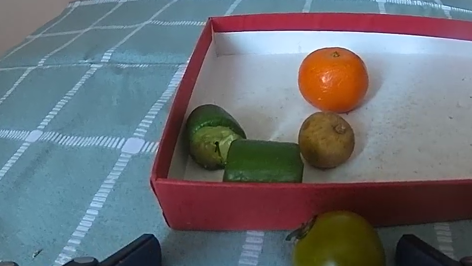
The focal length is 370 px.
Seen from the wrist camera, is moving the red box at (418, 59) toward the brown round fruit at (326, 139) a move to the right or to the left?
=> left
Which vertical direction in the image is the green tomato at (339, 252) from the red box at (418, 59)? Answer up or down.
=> down
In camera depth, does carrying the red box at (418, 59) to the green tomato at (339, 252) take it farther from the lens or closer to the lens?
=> closer
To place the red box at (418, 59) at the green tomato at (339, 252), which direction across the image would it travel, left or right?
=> left
